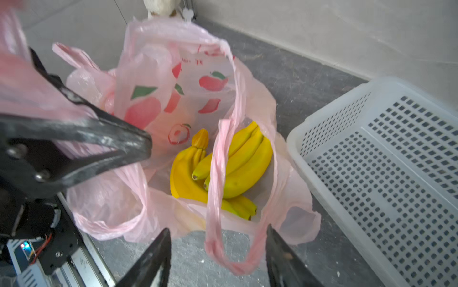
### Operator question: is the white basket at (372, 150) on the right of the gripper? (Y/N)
Y

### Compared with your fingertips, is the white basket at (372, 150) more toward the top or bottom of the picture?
top

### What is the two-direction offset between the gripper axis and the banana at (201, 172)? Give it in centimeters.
left 3.6 cm; down 7.8 cm

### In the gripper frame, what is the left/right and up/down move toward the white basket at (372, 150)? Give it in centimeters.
right 32.6 cm; down 7.7 cm

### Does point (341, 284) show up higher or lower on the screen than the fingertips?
lower

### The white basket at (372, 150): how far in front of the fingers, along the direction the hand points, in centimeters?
~24.3 cm

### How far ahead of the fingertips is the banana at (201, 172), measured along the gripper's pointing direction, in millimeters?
~165 mm

